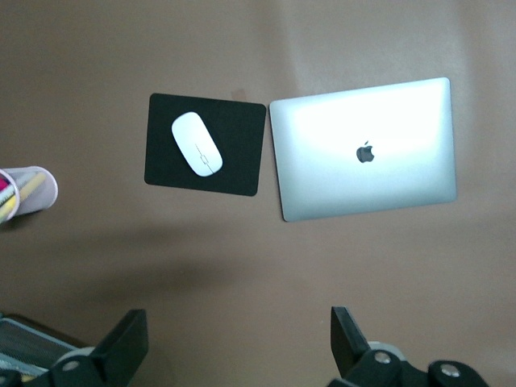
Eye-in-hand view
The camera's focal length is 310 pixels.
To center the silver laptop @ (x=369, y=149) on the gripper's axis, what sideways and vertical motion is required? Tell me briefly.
It's 7.8 inches right and 4.4 inches up.
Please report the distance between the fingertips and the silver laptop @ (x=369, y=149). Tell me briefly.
The fingertips are 17.5 inches from the silver laptop @ (x=369, y=149).
